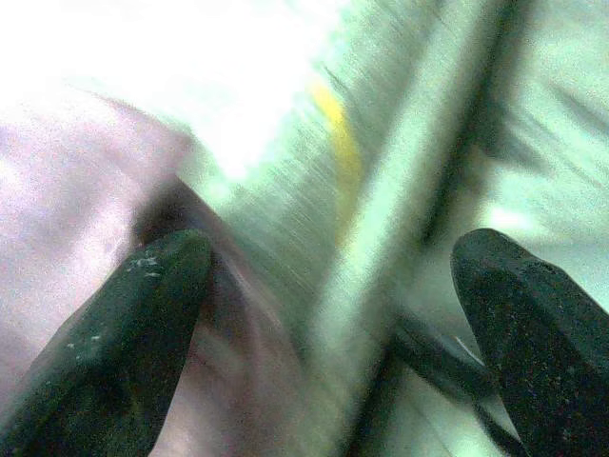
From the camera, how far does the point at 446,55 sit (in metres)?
0.26

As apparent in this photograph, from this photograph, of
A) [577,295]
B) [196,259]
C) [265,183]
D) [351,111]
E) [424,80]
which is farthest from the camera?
[424,80]

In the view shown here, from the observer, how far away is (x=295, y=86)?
0.20 meters

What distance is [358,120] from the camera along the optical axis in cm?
19.5

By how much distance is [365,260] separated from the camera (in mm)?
194

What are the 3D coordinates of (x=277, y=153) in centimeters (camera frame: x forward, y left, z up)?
(17.1, 1.3, 3.3)

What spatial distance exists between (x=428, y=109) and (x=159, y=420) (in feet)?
0.75

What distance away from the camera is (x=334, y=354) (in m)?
0.17

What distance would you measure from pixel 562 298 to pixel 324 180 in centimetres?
12.0

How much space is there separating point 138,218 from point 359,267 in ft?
0.40

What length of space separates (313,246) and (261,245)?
0.094ft

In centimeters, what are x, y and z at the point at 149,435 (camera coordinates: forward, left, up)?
(6.9, 2.8, -3.7)

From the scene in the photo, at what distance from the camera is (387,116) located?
211 mm

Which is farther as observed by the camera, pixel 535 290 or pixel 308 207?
pixel 308 207

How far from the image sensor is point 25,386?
54 millimetres

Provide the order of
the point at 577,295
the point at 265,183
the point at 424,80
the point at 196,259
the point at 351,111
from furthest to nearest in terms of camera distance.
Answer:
the point at 424,80
the point at 351,111
the point at 265,183
the point at 196,259
the point at 577,295

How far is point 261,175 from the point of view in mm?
164

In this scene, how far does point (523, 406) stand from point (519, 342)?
1.1 centimetres

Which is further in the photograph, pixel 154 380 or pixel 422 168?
pixel 422 168

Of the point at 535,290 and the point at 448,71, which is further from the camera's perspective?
the point at 448,71

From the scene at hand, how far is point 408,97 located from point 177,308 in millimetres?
196

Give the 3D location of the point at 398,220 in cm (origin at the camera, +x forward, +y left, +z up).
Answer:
(21.9, -5.1, 0.5)

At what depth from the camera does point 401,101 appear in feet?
0.73
